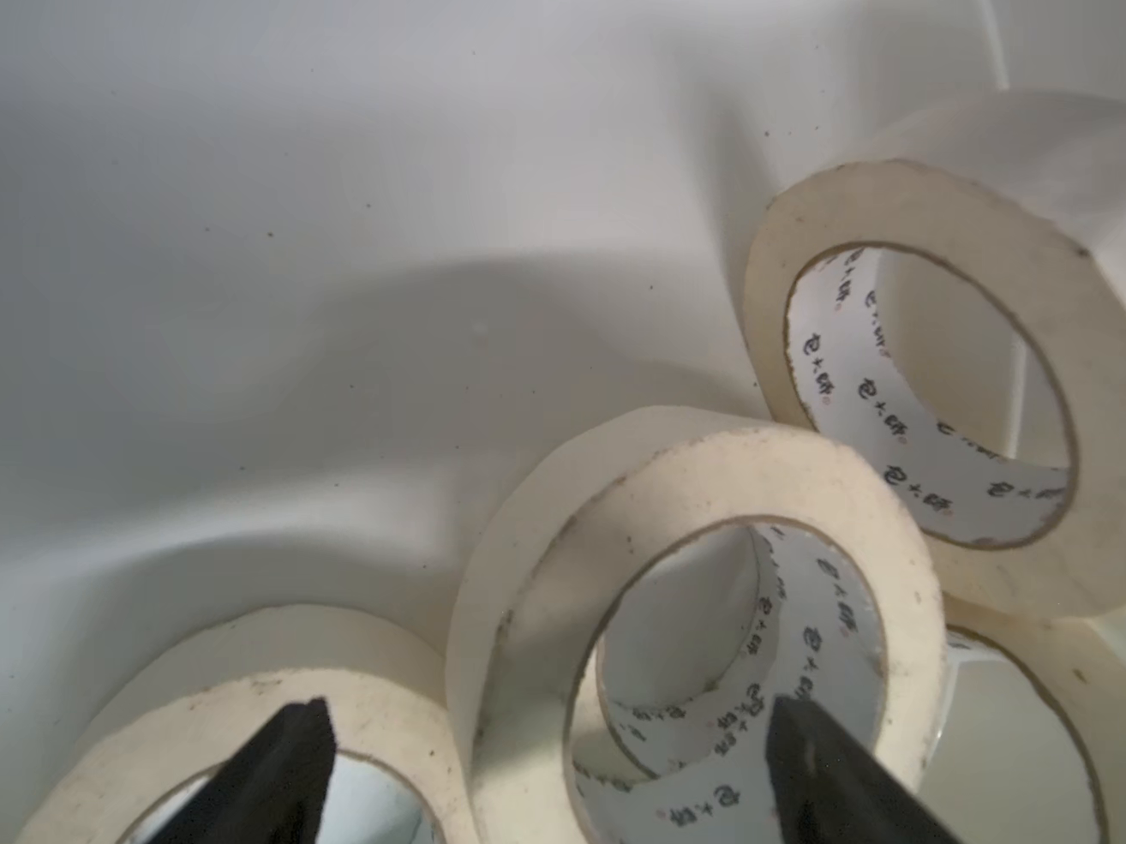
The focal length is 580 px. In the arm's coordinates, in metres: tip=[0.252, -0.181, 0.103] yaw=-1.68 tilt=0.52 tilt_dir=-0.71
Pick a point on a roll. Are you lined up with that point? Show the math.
Roll: at (1066, 199)
Where the gripper would land: (520, 686)
Offset right in the picture ≈ 0.089 m
Offset up in the picture ≈ 0.082 m
Picture right, in the arm's axes = (cos(yaw), sin(yaw)) = (cos(-1.68), sin(-1.68)) = (-0.109, -0.994)
Picture up, in the arm's axes = (-sin(yaw), cos(yaw)) = (0.994, -0.109)
Move = offset right × picture right + offset up × picture up = 0.089 × (-0.109, -0.994) + 0.082 × (0.994, -0.109) = (0.072, -0.097) m
New position = tip + move = (0.252, -0.181) + (0.072, -0.097) = (0.324, -0.278) m
Length of the move = √(0.072² + (-0.097)²) = 0.121 m
Lined up (within 0.02 m)? 0.121 ≥ 0.02, so no
